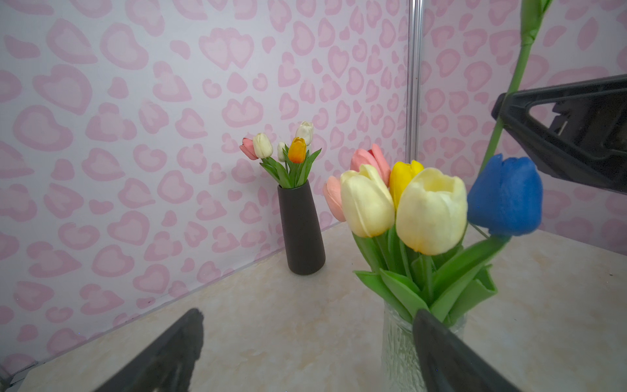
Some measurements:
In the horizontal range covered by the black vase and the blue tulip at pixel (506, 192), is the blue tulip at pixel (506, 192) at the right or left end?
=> Right
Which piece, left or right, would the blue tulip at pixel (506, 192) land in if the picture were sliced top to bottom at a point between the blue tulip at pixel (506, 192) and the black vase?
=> Right
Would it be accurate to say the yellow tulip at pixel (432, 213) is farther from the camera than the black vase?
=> No
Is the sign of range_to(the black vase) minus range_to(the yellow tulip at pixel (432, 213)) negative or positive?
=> Positive
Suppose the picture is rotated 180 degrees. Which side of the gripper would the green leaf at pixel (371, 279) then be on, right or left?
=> Left
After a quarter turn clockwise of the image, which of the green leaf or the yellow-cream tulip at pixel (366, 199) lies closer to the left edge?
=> The green leaf
